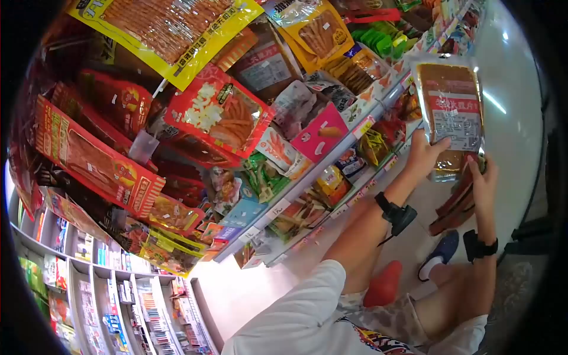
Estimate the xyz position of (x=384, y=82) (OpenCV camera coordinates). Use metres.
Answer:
(0.324, -0.292, 0.457)

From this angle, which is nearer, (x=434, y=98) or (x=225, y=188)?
(x=434, y=98)

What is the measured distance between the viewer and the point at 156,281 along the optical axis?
1165mm

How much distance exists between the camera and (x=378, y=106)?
0.501 metres

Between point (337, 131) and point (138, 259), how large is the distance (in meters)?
1.971

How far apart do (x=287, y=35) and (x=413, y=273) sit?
1.241m

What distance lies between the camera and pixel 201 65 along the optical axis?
225 millimetres

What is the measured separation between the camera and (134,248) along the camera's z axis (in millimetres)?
447

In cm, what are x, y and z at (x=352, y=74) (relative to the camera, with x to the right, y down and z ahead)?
(20.2, -29.2, 44.4)

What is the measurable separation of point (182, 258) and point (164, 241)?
0.111m

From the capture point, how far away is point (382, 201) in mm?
323

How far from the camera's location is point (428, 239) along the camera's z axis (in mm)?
695

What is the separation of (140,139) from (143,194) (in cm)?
12.4

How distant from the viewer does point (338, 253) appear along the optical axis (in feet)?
1.205

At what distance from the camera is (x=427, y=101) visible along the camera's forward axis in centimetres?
26.0

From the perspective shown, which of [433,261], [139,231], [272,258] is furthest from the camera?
[272,258]

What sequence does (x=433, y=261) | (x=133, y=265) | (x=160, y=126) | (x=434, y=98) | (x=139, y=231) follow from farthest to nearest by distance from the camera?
(x=133, y=265), (x=433, y=261), (x=139, y=231), (x=160, y=126), (x=434, y=98)

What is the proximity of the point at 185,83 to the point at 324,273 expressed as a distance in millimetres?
405

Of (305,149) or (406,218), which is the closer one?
(406,218)

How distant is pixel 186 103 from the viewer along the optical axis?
0.323 meters

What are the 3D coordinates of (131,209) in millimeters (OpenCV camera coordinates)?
(-371, 86, 322)

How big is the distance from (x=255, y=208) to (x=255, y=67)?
1.442 feet
